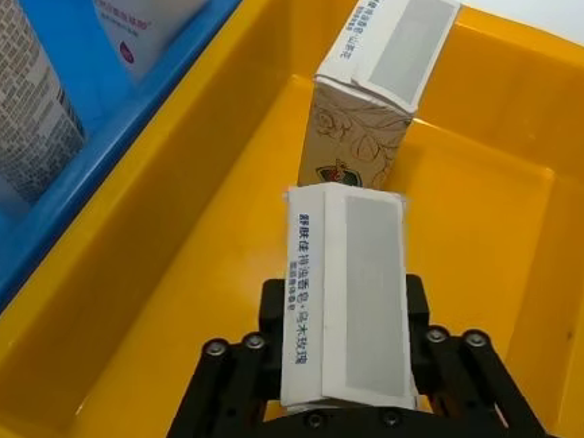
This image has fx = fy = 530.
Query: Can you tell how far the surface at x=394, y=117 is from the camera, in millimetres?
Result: 165 mm
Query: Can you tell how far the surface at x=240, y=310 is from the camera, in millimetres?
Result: 241 mm
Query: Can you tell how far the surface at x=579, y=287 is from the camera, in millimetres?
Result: 180 mm
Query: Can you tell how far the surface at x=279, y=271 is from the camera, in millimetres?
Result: 251 mm
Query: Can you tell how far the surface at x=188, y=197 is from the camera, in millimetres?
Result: 241 mm
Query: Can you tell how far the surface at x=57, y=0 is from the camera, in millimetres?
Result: 330 mm
